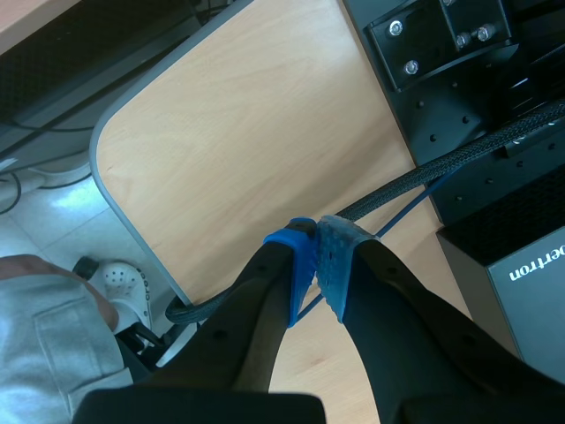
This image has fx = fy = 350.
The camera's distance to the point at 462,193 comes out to 294 mm.
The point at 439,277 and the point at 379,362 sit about 263 mm from each other.
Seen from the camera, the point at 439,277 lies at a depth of 325 mm.
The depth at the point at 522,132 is 227 mm.
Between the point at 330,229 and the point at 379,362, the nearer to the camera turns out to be the point at 379,362.
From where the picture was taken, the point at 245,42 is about 257 mm away.
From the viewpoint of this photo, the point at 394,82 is 258 mm away.
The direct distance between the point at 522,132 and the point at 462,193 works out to 77 mm.
